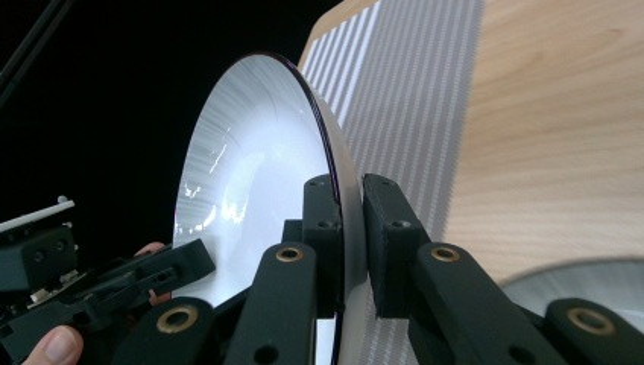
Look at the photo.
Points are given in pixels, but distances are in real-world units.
The direct distance between the spot at pixel [337, 224] and the spot at pixel [640, 209] works out to 17.5 centimeters.
The distance from the camera to the spot at pixel [28, 335] exceeds that to the spot at pixel [426, 248] by 10.9 centimeters.
The segment joining the spot at pixel [637, 204] and the spot at pixel [448, 40] has a length of 21.4 centimeters.
